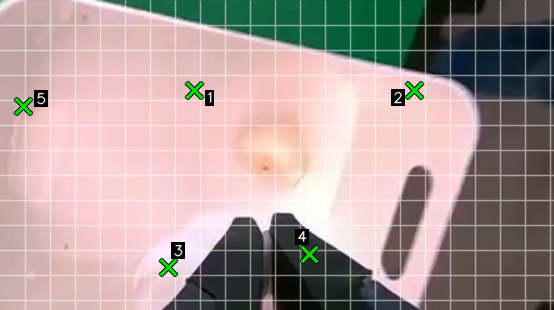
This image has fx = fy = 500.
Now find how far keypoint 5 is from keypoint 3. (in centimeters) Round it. 12 centimeters
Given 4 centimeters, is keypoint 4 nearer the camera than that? nope
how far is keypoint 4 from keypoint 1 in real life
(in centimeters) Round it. 19 centimeters
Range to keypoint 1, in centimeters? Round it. 26 centimeters
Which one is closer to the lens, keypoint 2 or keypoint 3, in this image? keypoint 2
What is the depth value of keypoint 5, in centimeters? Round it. 23 centimeters
